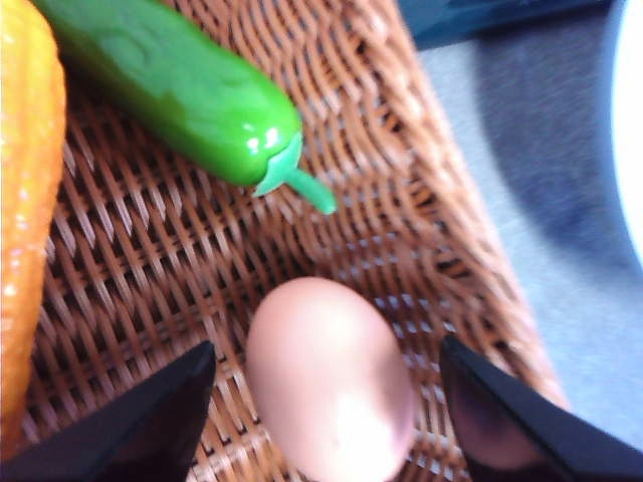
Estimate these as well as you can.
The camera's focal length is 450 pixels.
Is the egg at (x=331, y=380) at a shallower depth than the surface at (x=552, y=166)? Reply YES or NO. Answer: YES
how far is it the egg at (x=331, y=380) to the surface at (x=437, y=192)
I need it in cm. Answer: 5.6 centimeters
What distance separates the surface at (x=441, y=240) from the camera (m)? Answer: 0.123 meters
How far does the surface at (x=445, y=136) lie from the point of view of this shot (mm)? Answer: 119 millimeters
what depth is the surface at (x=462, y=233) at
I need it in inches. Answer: 4.7 inches
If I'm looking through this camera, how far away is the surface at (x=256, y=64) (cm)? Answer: 14.2 centimeters
